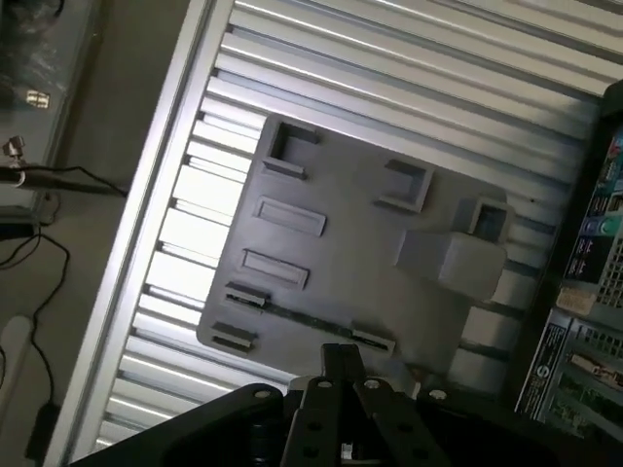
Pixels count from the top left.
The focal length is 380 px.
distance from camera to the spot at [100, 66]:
1.16 m
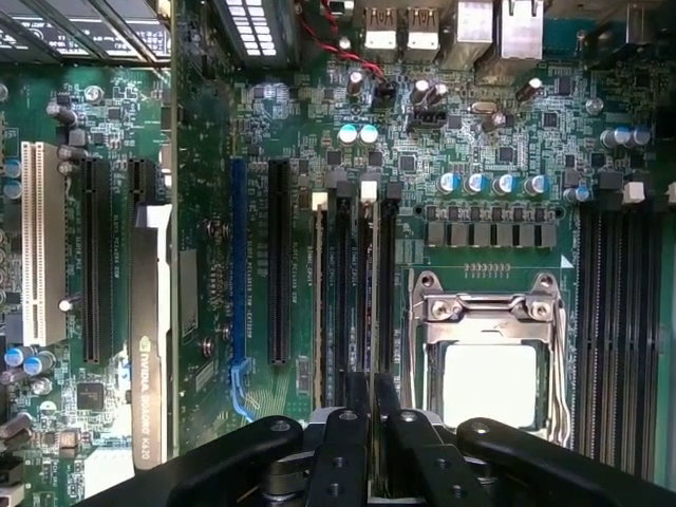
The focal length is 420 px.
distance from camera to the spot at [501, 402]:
0.19 m
